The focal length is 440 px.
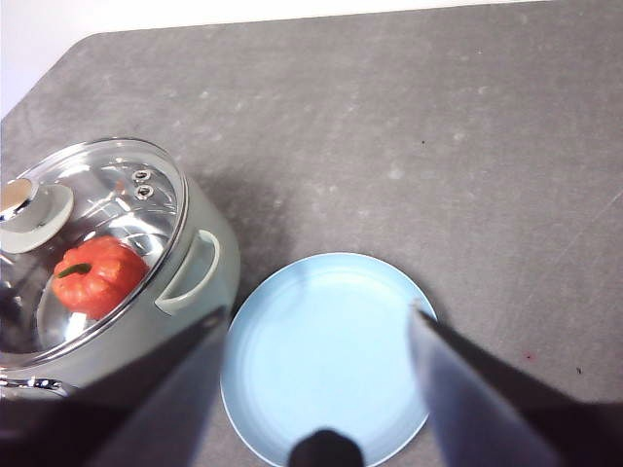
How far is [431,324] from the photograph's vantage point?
11.5cm

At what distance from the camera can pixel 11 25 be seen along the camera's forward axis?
97.6cm

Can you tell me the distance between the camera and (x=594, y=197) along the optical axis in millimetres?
427

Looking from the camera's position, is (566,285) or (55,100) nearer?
(566,285)

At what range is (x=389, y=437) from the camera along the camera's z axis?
0.347 meters

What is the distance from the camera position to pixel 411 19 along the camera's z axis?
0.677m

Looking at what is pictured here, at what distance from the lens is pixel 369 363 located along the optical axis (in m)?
0.390

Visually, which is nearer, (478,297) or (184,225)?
(184,225)

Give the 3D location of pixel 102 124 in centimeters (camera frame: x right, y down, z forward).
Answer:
(-35.6, -17.8, 72.6)

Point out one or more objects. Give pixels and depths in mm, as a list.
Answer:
- pumpkin [96, 276]: 393 mm
- steamer [201, 271]: 370 mm
- plate [326, 330]: 418 mm

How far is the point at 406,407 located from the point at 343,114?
1.259ft

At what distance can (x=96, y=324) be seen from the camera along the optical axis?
31.6cm

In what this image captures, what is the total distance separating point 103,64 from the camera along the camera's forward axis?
851 mm

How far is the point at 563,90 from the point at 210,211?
0.424 m

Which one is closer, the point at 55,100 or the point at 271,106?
the point at 271,106

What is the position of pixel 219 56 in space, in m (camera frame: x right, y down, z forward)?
(-0.172, -0.303, 0.760)

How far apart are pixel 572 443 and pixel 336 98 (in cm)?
59.4

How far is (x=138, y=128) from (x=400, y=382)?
55.7cm
